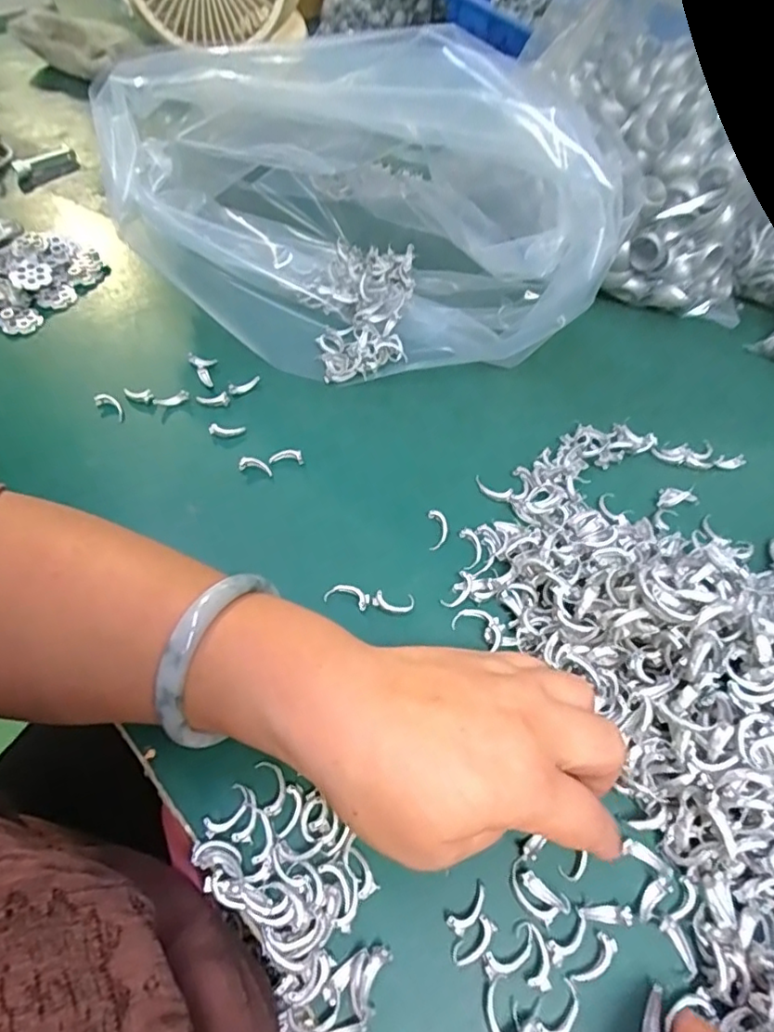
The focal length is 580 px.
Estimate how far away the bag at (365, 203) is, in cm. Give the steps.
Opposite edges: (116, 224), (639, 174)
Physical span ≈ 33.7 cm
Span in pixels = √((639 - 116)² + (224 - 174)²) = 525 px
Distance = focal length × physical span / span in pixels = 580 × 33.7 / 525 = 37.2 cm
